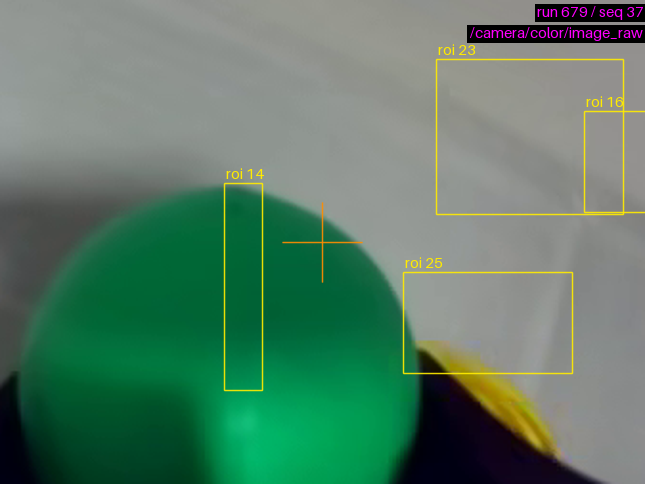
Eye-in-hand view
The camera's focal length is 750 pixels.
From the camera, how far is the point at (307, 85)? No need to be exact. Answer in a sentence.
From the viewpoint of this photo, the point at (307, 85) is 18 inches away.
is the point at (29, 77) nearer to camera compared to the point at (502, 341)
yes
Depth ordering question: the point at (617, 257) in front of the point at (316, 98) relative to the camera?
no
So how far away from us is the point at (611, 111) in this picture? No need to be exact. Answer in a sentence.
From where the picture was taken, the point at (611, 111) is about 18 inches away.
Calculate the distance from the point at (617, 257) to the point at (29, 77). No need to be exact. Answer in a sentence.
A straight line from the point at (617, 257) to the point at (29, 77) would be 16 inches long.
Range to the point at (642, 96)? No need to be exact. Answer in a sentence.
The point at (642, 96) appears at a camera distance of 17 inches.
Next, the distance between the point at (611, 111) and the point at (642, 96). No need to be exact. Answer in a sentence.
A straight line from the point at (611, 111) to the point at (642, 96) would be 1 inch long.
